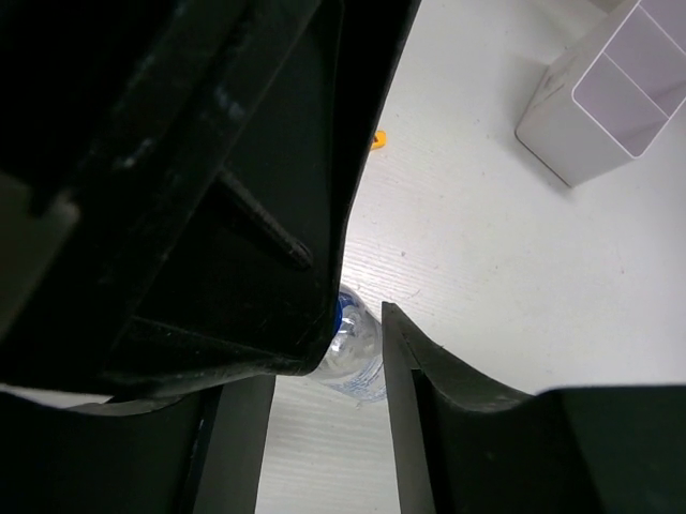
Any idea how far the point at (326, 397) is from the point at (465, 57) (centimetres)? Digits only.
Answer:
37.2
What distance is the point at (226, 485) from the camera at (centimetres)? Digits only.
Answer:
8.3
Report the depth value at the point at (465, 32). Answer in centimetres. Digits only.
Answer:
45.4
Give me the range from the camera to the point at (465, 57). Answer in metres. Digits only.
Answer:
0.444
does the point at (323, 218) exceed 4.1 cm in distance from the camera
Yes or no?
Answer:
yes
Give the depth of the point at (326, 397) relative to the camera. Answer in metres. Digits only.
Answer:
0.292
